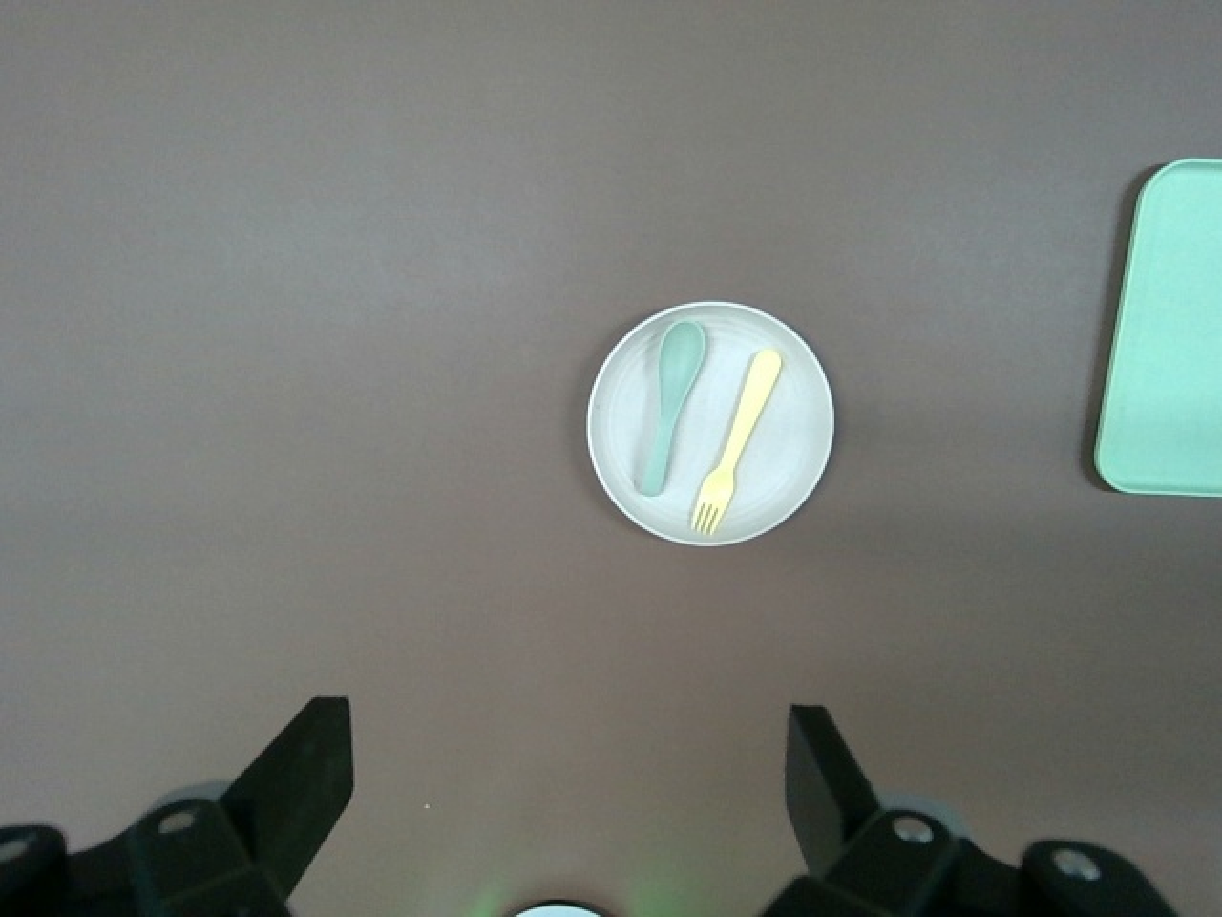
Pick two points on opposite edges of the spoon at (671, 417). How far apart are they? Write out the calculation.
Physical size: about 14.0 cm
Opposite edges: (661, 490), (686, 322)
Size in pixels = sqrt((686 - 661)^2 + (490 - 322)^2) = 170 px
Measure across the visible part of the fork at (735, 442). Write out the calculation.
Physical size: about 16.3 cm
Opposite edges: (700, 532), (773, 350)
Size in pixels = sqrt((773 - 700)^2 + (532 - 350)^2) = 196 px
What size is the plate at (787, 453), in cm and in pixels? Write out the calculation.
Physical size: about 20.2 cm
Opposite edges: (587, 424), (833, 424)
Size in pixels = 833 - 587 = 246 px
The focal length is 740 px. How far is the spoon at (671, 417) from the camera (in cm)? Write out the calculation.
Depth = focal length * physical size / size in pixels = 740 * 14.0 / 170 = 60.9 cm
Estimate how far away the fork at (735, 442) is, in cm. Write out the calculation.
Depth = focal length * physical size / size in pixels = 740 * 16.3 / 196 = 61.5 cm
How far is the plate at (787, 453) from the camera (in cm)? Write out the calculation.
Depth = focal length * physical size / size in pixels = 740 * 20.2 / 246 = 60.8 cm
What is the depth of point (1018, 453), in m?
0.622
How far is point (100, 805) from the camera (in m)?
0.697
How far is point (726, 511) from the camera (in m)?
0.628
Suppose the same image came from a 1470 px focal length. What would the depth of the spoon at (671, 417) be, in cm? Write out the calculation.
Depth = focal length * physical size / size in pixels = 1470 * 14.0 / 170 = 121.1 cm
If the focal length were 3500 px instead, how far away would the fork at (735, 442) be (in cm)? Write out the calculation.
Depth = focal length * physical size / size in pixels = 3500 * 16.3 / 196 = 291.1 cm
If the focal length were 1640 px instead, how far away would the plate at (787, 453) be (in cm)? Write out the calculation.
Depth = focal length * physical size / size in pixels = 1640 * 20.2 / 246 = 134.7 cm
